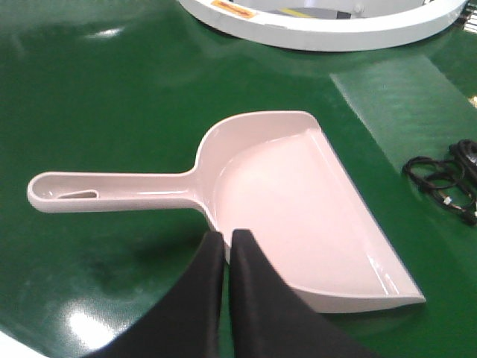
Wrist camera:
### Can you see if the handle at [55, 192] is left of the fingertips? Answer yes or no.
yes

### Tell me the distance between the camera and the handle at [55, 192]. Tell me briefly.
About 273mm.

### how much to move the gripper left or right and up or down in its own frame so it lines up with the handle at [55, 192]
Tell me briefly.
You'd move 125mm left and 49mm down.

